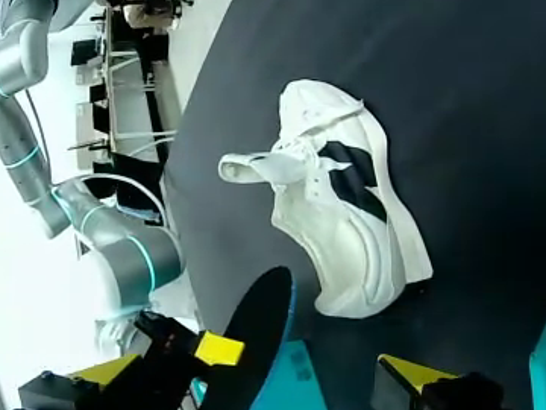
Q1. Need depth of the shoe at pixel (x=340, y=210) from the camera.
A1. approximately 284 millimeters

Q2. Kindly provide the distance between the shoe at pixel (x=340, y=210) and point (x=458, y=225).
A2. approximately 119 millimeters

Q3. Tell me if point (x=264, y=67) is beyond 1000 millimeters from the camera. (Y/N)
A3. N

